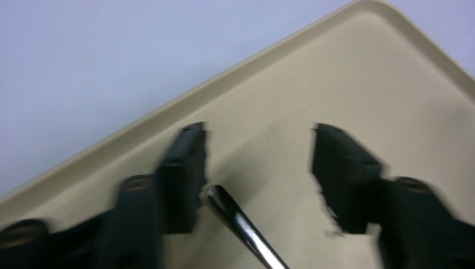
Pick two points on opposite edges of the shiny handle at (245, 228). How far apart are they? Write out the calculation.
Actual size ≈ 1.0 cm
Edge pixels: (237, 237), (252, 223)
Size in pixels = √((252 − 237)² + (237 − 223)²) = 21 px
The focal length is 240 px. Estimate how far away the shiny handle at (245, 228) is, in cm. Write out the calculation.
Depth = focal length × actual size ÷ size in pixels = 240 × 1.0 ÷ 21 = 11.4 cm
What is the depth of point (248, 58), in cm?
15.7
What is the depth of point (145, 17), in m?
0.166
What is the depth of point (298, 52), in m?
0.184
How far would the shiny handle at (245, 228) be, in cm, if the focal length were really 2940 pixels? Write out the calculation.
Depth = focal length × actual size ÷ size in pixels = 2940 × 1.0 ÷ 21 = 140.0 cm
